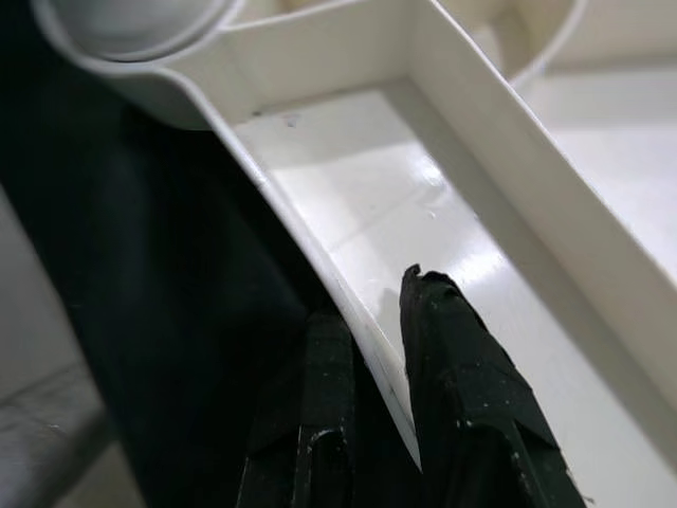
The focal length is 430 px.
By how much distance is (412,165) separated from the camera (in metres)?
0.144

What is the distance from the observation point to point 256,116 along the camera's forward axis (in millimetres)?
149

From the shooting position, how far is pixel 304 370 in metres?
0.073

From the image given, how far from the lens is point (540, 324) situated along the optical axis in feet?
0.411

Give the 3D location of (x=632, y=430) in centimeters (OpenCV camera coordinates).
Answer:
(8.1, 5.0, 11.6)

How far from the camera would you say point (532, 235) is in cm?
13.4

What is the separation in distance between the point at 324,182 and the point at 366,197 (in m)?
0.015

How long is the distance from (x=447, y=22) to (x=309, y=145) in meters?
0.057

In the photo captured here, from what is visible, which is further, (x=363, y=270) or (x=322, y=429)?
(x=363, y=270)

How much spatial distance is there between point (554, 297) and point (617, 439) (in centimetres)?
4.1

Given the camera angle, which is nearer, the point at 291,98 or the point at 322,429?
the point at 322,429

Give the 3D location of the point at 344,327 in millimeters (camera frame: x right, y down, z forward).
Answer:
(1, 16, 87)

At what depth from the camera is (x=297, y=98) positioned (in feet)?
0.498

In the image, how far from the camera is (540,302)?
0.417 ft

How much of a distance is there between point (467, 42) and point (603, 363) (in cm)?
9.9

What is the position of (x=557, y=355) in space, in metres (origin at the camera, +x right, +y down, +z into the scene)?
(0.063, 0.031, 0.123)

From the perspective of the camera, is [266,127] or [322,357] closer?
[322,357]

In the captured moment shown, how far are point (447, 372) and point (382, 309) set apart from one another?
0.193 feet

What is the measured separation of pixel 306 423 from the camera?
6.4 centimetres

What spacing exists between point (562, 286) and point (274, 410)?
0.100 metres

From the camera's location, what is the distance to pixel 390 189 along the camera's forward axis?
0.464ft
